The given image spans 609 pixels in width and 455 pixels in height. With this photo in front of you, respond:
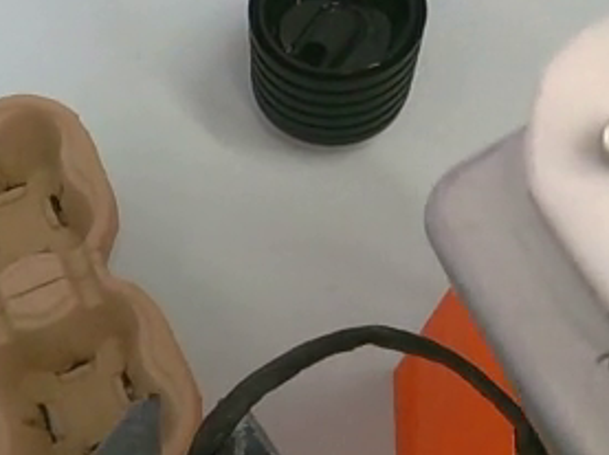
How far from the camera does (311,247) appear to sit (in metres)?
0.48

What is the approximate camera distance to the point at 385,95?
1.509 ft

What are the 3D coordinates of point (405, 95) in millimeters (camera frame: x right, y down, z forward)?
(53, -71, 488)

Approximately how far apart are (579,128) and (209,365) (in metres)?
0.39

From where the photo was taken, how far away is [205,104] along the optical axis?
0.51m

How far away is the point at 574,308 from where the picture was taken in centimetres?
8.4

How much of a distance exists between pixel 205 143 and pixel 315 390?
157 millimetres

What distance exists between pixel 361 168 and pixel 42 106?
0.18 m

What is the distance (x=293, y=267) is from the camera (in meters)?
0.48

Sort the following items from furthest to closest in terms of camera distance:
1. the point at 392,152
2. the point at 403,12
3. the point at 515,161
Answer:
the point at 392,152
the point at 403,12
the point at 515,161

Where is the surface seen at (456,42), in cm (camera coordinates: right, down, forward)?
(8.8, -10.8, 53.8)

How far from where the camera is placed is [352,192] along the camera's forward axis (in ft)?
1.63

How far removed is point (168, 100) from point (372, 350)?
0.625 ft

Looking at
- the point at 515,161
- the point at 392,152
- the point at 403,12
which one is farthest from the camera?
the point at 392,152

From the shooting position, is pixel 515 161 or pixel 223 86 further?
pixel 223 86

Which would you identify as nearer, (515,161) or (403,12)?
(515,161)

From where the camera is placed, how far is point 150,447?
0.12m

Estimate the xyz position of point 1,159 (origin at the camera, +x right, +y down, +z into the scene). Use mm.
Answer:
(-161, -37, 447)

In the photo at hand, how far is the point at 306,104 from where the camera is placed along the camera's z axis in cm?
46.0

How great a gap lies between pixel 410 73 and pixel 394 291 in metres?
0.12

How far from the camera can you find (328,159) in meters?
0.50
